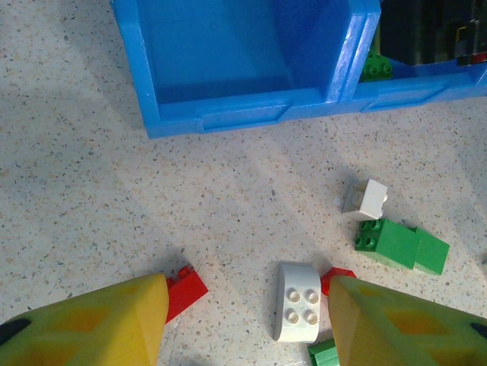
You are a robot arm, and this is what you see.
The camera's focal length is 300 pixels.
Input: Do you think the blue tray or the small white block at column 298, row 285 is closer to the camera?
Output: The small white block is the nearer one.
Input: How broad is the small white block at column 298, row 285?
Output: Around 3.5 cm, I'd say.
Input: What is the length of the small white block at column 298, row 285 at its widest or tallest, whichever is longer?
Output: It's about 6.2 cm long.
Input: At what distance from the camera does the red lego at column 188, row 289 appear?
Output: About 21.5 cm from the camera.
